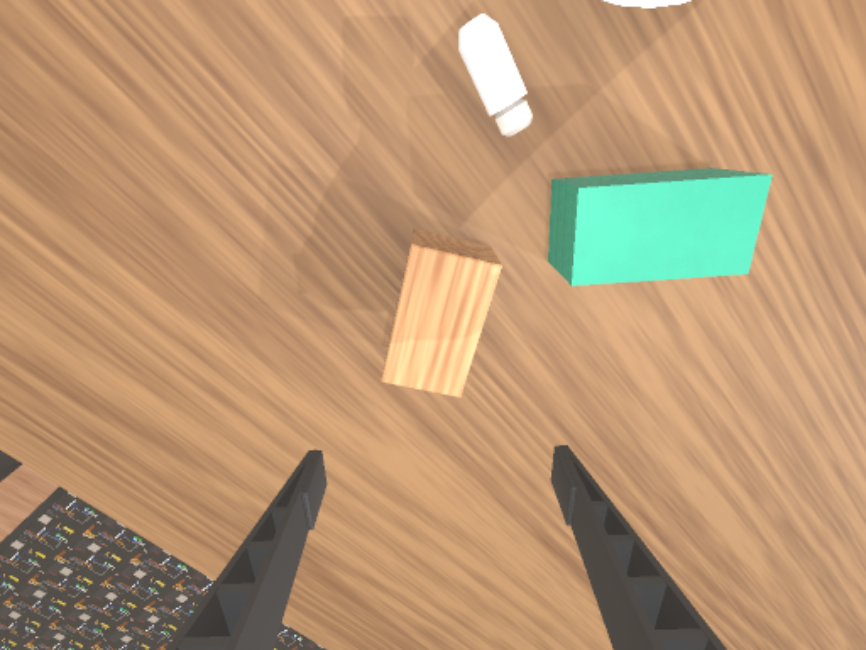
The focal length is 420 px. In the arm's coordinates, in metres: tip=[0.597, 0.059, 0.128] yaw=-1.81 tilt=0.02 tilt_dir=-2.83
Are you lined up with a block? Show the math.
Block: pixel (440, 312)
Spot straight below the gripper: (433, 319)
Error right in the image ~ 0.004 m
Error up in the image ~ 0.004 m
Image right, in the arm's axes = (cos(yaw), sin(yaw)) = (cos(-1.81), sin(-1.81)) = (-0.237, -0.972)
Image up, in the arm's axes = (-sin(yaw), cos(yaw)) = (0.972, -0.237)
Move = error right * image right + error up * image up = 0.004 * (-0.237, -0.972) + 0.004 * (0.972, -0.237) = (0.003, -0.005) m
Target = tip + move = (0.597, 0.059) + (0.003, -0.005) = (0.600, 0.054) m
Length of the move = sqrt(0.003**2 + (-0.005)**2) = 0.006 m
Lined up (within 0.02 m)? 0.006 < 0.02, so yes
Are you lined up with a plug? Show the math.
Plug: pixel (494, 73)
Spot straight below the gripper: (433, 319)
Error right in the image ~ 0.032 m
Error up in the image ~ 0.120 m
Image right, in the arm's axes = (cos(yaw), sin(yaw)) = (cos(-1.81), sin(-1.81)) = (-0.237, -0.972)
Image up, in the arm's axes = (-sin(yaw), cos(yaw)) = (0.972, -0.237)
Move = error right * image right + error up * image up = 0.032 * (-0.237, -0.972) + 0.120 * (0.972, -0.237) = (0.109, -0.060) m
Target = tip + move = (0.597, 0.059) + (0.109, -0.060) = (0.706, -0.001) m
Length of the move = sqrt(0.109**2 + (-0.060)**2) = 0.124 m
Lined up (within 0.02 m)? 0.124 >= 0.02, so no
